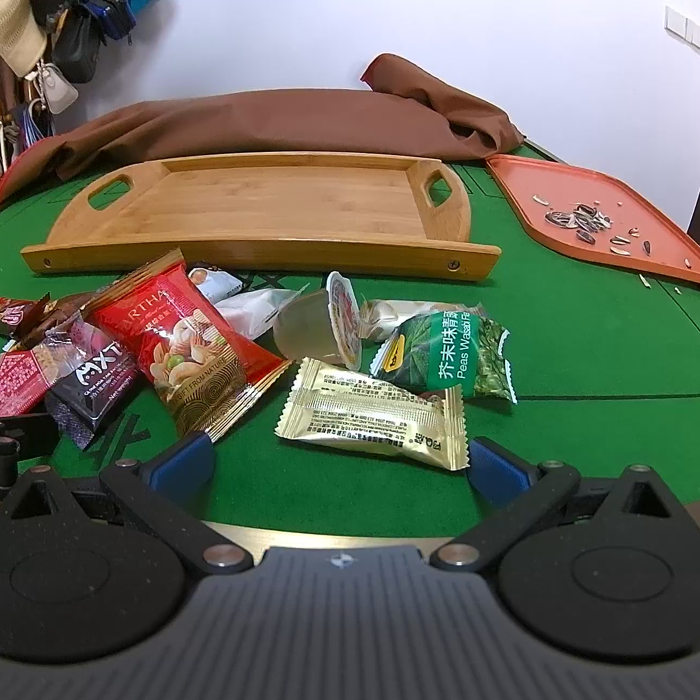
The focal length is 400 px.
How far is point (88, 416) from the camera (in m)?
0.15
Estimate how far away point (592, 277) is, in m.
0.29
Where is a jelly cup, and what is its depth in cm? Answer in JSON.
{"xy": [315, 328], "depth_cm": 18.0}
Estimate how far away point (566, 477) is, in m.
0.08
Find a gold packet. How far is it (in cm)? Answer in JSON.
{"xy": [375, 414], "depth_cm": 16.1}
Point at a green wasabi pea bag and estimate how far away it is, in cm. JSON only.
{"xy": [449, 355], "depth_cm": 18.2}
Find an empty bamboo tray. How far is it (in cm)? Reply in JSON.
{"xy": [272, 210], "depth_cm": 33.7}
